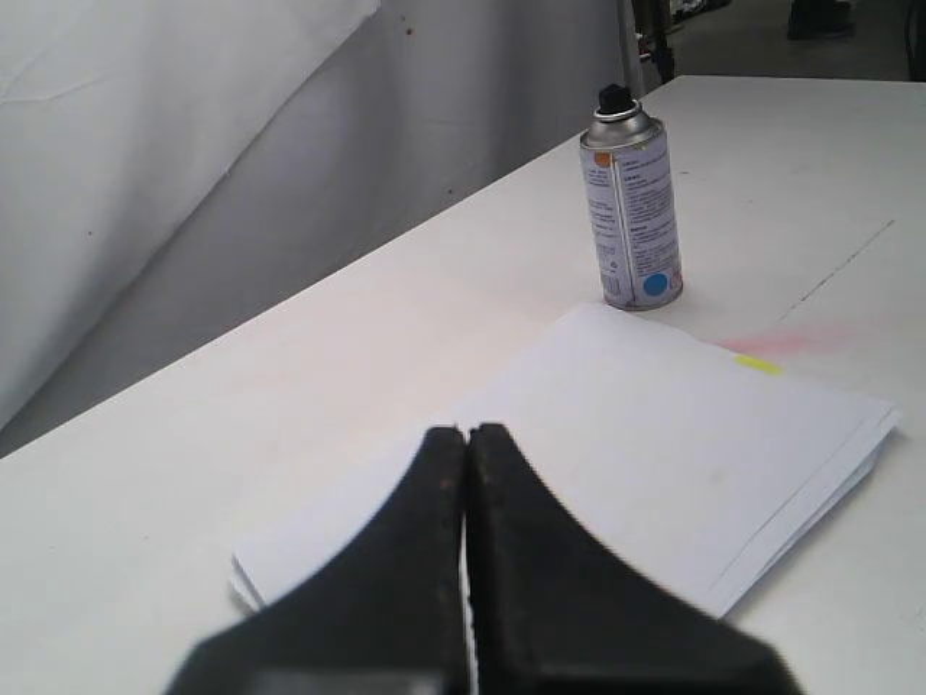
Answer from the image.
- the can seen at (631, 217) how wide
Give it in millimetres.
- It's about 58 millimetres across.
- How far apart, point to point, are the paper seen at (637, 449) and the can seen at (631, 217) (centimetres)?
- Roughly 16.8 centimetres.
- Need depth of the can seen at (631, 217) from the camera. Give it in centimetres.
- Approximately 49.6 centimetres.
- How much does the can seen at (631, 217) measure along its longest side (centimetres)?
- Looks like 16.4 centimetres.
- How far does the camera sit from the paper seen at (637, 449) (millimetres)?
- The depth is 412 millimetres.
